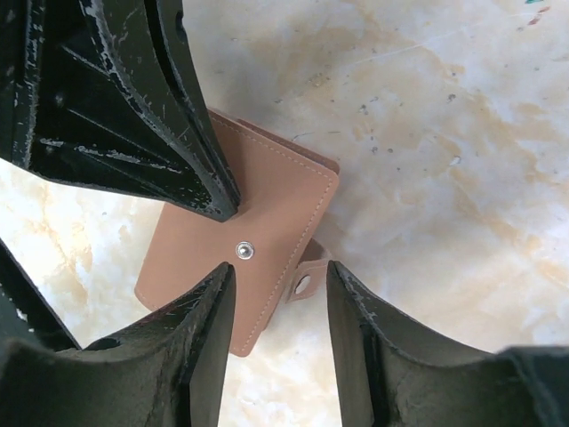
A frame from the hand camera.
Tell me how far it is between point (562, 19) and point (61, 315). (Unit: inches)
12.2
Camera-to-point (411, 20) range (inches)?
7.0
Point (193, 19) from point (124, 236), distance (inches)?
4.8
